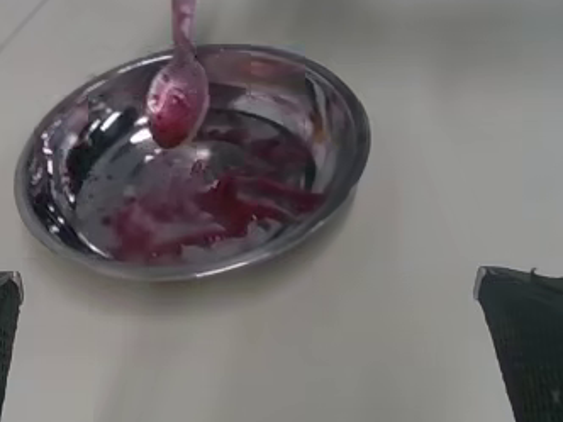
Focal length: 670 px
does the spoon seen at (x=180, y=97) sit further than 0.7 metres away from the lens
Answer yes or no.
No
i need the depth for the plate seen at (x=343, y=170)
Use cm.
The camera is 25.0 centimetres from the plate seen at (x=343, y=170).
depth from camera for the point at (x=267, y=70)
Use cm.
The depth is 28.9 centimetres.
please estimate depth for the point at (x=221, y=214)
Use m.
It's roughly 0.256 metres from the lens.
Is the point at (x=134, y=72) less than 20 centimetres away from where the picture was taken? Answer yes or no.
No
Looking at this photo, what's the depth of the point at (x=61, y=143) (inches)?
Around 10.8 inches.
